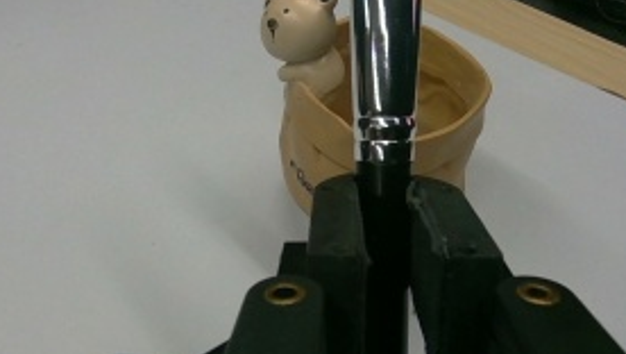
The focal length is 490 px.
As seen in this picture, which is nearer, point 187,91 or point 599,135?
point 599,135

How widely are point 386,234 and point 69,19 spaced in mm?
351

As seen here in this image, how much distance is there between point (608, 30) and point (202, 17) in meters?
1.594

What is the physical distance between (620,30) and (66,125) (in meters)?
1.737

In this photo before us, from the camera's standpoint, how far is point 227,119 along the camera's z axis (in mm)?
283

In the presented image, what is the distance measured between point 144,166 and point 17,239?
0.065 meters

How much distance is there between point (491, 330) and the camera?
6.8 cm

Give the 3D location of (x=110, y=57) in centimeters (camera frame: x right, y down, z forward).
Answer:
(-13.0, -7.7, 32.6)

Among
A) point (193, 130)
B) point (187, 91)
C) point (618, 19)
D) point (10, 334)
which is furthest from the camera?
point (618, 19)

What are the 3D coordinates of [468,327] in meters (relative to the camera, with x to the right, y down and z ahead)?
(0.023, 0.022, 0.070)

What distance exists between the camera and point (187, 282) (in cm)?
21.2

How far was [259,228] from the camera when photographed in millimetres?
230

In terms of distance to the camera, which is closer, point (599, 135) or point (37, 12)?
point (599, 135)

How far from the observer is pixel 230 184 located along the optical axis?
24.9 cm

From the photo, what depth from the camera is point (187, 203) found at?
24.2cm

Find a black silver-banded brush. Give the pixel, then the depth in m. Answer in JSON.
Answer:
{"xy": [384, 41], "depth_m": 0.081}

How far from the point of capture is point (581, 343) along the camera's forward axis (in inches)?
2.17

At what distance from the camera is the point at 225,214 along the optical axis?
0.237 metres
